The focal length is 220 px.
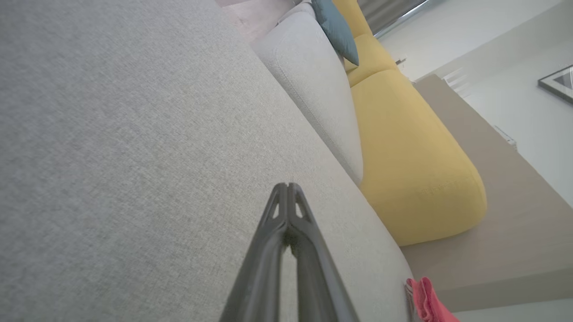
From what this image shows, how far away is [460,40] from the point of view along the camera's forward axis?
5.460ft

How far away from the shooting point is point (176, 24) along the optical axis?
232mm

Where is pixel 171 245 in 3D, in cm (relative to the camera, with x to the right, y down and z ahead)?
(-7.7, 5.1, 14.5)

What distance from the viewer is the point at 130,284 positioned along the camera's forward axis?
12.2cm

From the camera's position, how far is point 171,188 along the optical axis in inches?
6.19

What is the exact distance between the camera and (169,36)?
21.6 cm

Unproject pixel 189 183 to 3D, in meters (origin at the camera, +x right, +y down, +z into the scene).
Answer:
(-0.075, 0.010, 0.169)

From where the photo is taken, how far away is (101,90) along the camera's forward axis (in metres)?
0.144

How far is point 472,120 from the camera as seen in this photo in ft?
3.641

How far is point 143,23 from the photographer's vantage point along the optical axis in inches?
7.73

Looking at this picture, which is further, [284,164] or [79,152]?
[284,164]

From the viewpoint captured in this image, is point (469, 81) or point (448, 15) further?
point (448, 15)

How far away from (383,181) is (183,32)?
0.754 meters

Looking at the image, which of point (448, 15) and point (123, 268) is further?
point (448, 15)

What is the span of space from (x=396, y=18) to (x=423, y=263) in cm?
342.3

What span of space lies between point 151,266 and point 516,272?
978 mm

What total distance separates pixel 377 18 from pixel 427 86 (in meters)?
2.119

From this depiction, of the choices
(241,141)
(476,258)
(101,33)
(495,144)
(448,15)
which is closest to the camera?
(101,33)

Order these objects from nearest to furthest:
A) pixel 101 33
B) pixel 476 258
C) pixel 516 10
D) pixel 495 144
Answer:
pixel 101 33 → pixel 476 258 → pixel 495 144 → pixel 516 10

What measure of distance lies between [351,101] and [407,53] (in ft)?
4.922

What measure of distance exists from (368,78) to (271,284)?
168.9cm

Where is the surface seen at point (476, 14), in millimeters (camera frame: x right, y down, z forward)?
(1652, -1353, 1784)

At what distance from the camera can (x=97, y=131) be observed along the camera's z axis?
0.133 metres
